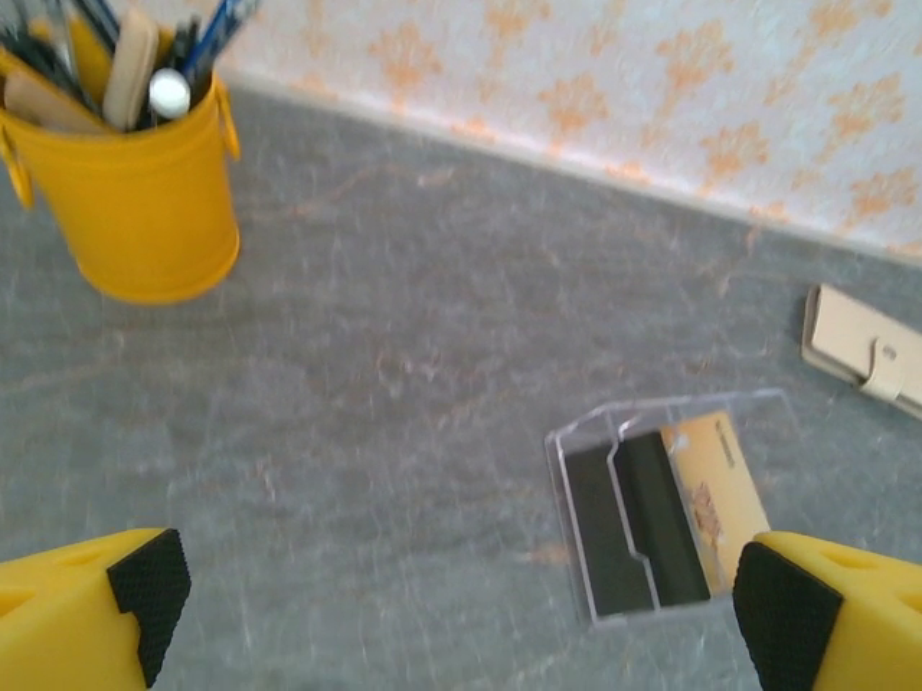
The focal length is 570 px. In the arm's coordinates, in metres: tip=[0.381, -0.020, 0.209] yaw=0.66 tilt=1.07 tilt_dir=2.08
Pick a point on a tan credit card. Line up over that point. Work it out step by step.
Tan credit card: at (702, 445)
Going straight down, the gripper lands at: (357, 664)
Error right in the image: about 0.166 m
Error up in the image: about 0.100 m
Image right, in the arm's axes = (cos(yaw), sin(yaw)) = (cos(0.66), sin(0.66)) = (0.790, 0.613)
Image up, in the arm's axes = (-sin(yaw), cos(yaw)) = (-0.613, 0.790)
Move = error right * image right + error up * image up = 0.166 * (0.790, 0.613) + 0.100 * (-0.613, 0.790) = (0.070, 0.181) m
New position = tip + move = (0.381, -0.020) + (0.070, 0.181) = (0.451, 0.161) m
Length of the move = sqrt(0.070^2 + 0.181^2) = 0.194 m
Lined up before moving (within 0.02 m)? 0.194 >= 0.02, so no
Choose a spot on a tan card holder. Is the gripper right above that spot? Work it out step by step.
Tan card holder: at (853, 341)
Going straight down, the gripper lands at: (357, 664)
Error right in the image: about 0.336 m
Error up in the image: about 0.208 m
Image right, in the arm's axes = (cos(yaw), sin(yaw)) = (cos(0.66), sin(0.66)) = (0.790, 0.613)
Image up, in the arm's axes = (-sin(yaw), cos(yaw)) = (-0.613, 0.790)
Move = error right * image right + error up * image up = 0.336 * (0.790, 0.613) + 0.208 * (-0.613, 0.790) = (0.138, 0.370) m
New position = tip + move = (0.381, -0.020) + (0.138, 0.370) = (0.519, 0.350) m
Length of the move = sqrt(0.138^2 + 0.370^2) = 0.395 m
Lined up (within 0.02 m)? 0.395 >= 0.02, so no
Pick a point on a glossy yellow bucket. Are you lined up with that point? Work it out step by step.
Glossy yellow bucket: at (141, 202)
Going straight down, the gripper lands at: (357, 664)
Error right in the image: about -0.129 m
Error up in the image: about 0.188 m
Image right, in the arm's axes = (cos(yaw), sin(yaw)) = (cos(0.66), sin(0.66)) = (0.790, 0.613)
Image up, in the arm's axes = (-sin(yaw), cos(yaw)) = (-0.613, 0.790)
Move = error right * image right + error up * image up = -0.129 * (0.790, 0.613) + 0.188 * (-0.613, 0.790) = (-0.217, 0.069) m
New position = tip + move = (0.381, -0.020) + (-0.217, 0.069) = (0.164, 0.049) m
Length of the move = sqrt((-0.217)^2 + 0.069^2) = 0.228 m
Lined up (within 0.02 m)? 0.228 >= 0.02, so no
